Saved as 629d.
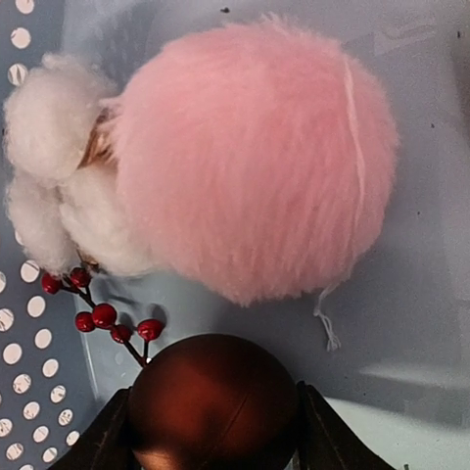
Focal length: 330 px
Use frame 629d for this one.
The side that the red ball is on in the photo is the left.
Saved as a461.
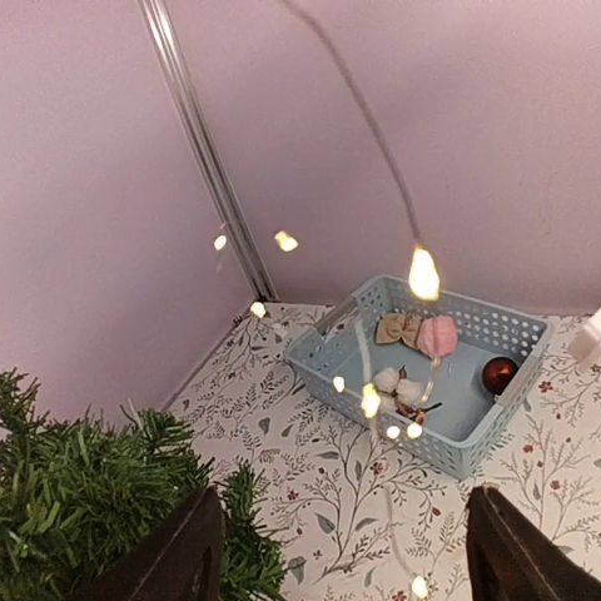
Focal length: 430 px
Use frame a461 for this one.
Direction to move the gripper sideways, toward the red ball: right.
